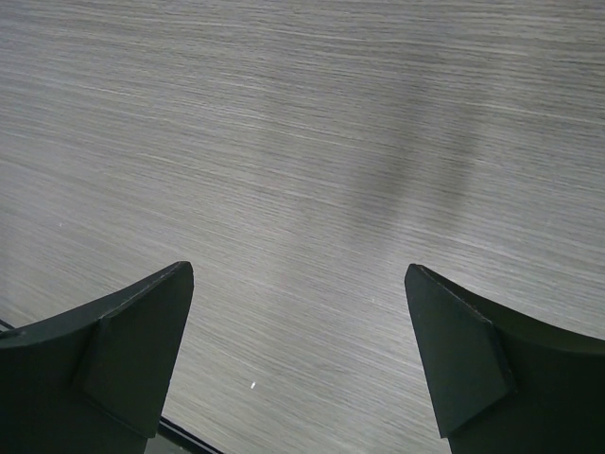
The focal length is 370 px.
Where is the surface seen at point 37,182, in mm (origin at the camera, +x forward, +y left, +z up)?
(421, 307, 51)

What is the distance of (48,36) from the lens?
0.375 m

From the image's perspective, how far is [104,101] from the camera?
36.1cm

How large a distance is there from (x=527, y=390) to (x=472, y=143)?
205 millimetres

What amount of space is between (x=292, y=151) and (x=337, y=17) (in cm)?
10.1

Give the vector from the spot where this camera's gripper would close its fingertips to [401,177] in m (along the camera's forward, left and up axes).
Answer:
(0.115, -0.072, 0.053)

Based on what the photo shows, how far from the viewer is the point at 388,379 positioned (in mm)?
296

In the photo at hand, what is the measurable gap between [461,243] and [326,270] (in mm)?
104

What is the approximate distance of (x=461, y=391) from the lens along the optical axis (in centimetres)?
9.7

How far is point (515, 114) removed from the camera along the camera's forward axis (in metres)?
0.230

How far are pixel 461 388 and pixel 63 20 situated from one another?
18.05 inches

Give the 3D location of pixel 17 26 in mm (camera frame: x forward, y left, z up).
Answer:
(390, 304, 212)

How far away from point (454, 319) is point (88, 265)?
421 millimetres

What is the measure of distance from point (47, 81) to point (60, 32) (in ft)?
0.174

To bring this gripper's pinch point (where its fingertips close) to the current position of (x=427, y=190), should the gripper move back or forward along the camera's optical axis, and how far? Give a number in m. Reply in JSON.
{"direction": "forward", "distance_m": 0.109}

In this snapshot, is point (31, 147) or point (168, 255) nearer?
point (168, 255)

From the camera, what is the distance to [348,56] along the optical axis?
0.264 meters

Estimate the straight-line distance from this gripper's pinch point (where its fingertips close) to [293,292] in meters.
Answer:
0.170

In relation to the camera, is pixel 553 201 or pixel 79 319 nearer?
pixel 79 319

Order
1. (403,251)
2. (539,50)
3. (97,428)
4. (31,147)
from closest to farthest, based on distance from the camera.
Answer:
(97,428) → (539,50) → (403,251) → (31,147)

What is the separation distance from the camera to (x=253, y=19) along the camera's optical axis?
0.941 ft

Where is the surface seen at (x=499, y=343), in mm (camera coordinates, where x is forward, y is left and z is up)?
(78, -42, -25)

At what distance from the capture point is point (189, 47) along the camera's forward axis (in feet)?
1.028

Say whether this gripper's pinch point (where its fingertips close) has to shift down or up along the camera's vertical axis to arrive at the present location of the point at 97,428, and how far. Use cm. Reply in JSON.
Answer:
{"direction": "down", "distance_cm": 2.8}

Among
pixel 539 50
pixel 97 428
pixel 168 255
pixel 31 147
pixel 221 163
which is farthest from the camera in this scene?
pixel 31 147

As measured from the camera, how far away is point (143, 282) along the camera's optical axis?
0.114 m

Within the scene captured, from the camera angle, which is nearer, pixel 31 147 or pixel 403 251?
pixel 403 251
